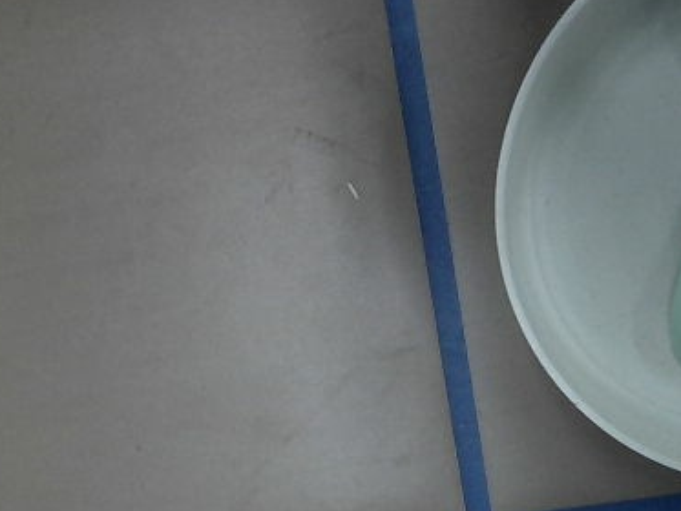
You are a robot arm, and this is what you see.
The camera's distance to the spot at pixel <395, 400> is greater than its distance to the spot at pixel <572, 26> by 5 cm.
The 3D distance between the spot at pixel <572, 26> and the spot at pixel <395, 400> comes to 16 cm.
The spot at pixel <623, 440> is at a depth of 31 cm.
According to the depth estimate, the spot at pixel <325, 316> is 34 cm from the camera.
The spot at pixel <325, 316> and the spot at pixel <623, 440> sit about 12 cm from each other.
